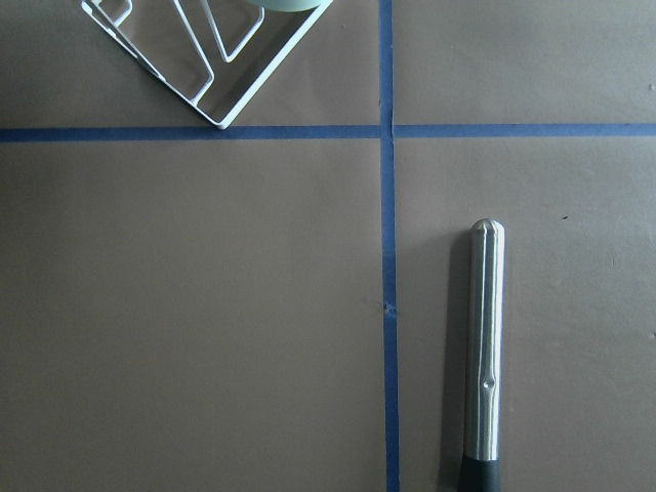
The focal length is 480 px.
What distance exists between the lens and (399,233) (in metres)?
0.358

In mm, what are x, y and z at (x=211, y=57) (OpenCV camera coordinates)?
(-85, -139, 348)

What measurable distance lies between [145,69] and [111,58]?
0.026 meters

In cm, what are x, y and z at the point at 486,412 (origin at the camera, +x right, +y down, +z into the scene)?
(11.7, 12.1, 35.2)

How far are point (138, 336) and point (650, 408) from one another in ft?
1.284

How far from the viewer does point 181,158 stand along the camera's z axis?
13.80 inches

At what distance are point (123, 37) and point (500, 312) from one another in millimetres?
339

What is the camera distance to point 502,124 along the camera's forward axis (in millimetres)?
360

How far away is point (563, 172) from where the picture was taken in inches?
14.25

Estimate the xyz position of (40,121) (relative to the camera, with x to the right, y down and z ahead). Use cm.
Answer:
(-20.9, -9.3, 34.5)

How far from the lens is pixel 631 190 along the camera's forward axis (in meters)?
0.364

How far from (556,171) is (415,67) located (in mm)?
133

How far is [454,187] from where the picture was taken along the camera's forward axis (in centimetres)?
35.9

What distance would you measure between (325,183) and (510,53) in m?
0.172

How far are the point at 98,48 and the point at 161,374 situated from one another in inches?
9.55

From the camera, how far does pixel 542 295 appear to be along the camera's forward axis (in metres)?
0.361

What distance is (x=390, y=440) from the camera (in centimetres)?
35.8

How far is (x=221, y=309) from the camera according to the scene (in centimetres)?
35.2
